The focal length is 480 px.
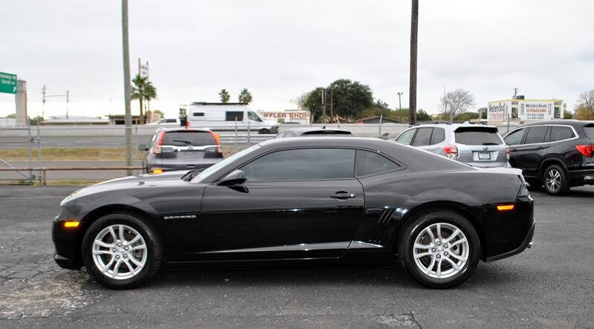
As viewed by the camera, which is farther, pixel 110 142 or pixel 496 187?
pixel 110 142

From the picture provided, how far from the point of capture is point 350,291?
4.44m

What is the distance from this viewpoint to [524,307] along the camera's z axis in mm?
4039

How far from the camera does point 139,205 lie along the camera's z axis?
4.39 m

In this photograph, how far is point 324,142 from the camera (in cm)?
479

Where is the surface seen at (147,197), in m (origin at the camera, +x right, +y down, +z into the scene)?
(-1.39, 0.30, 4.43)

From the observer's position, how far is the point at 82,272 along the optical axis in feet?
16.5

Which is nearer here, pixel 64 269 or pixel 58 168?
pixel 64 269

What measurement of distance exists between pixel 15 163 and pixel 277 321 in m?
19.5

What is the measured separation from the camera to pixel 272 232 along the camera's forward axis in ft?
14.4

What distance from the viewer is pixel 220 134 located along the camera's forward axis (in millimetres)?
22531

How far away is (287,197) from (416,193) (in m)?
1.21

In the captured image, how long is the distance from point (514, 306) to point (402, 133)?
8577mm

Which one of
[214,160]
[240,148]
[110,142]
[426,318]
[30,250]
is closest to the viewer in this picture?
[426,318]

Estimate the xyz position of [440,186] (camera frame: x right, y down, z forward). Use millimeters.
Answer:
(1356, 203, 4492)

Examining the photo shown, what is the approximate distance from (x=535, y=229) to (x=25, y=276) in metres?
6.74

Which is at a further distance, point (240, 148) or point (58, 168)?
point (240, 148)

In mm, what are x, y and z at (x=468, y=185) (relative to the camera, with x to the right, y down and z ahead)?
(1626, 198, 4523)

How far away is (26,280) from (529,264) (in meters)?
5.32

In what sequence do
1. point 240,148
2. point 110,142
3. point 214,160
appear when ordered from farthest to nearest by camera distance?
point 110,142, point 240,148, point 214,160

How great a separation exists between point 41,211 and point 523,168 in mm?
10456

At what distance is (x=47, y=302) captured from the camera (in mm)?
4148

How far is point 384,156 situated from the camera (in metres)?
4.71
